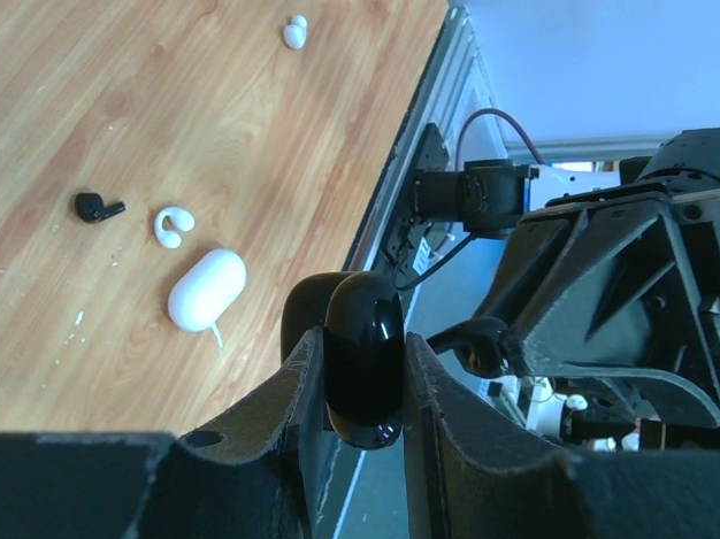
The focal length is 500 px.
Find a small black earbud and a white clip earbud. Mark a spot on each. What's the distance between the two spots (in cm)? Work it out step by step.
Small black earbud: pixel (87, 201), depth ~ 28.1 cm
White clip earbud: pixel (183, 221), depth ~ 33.3 cm
Gap across the image ~ 3.6 cm
Depth gap = 33.3 - 28.1 = 5.2 cm
Distance = sqrt(gap across the image**2 + depth gap**2) = sqrt(3.6**2 + 5.2**2) = 6.3 cm
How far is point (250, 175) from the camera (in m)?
0.397
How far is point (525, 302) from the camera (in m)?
0.164
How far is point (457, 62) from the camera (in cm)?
71.1
